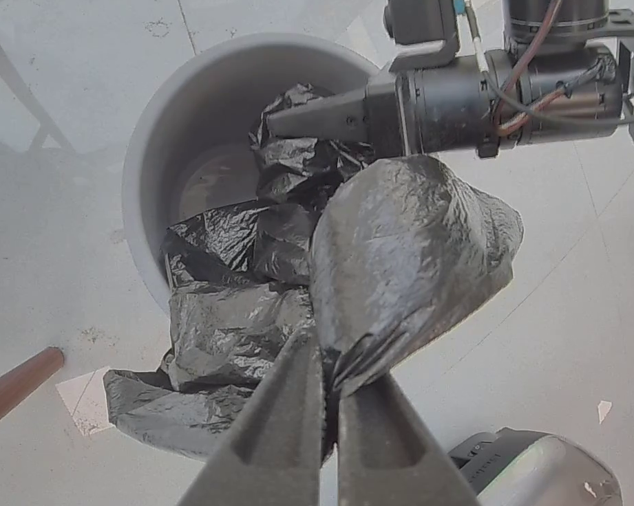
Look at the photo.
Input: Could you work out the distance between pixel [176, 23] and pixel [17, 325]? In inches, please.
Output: Just about 17.1 in.
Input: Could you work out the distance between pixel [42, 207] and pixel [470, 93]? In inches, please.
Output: Just about 17.6 in.
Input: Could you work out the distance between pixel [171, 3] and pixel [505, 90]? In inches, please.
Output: Just about 18.1 in.
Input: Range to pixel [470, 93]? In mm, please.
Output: That's 169 mm.
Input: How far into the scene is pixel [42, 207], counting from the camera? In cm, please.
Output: I'd estimate 35.7 cm.
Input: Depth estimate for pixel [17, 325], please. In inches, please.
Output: 13.9 in or so.
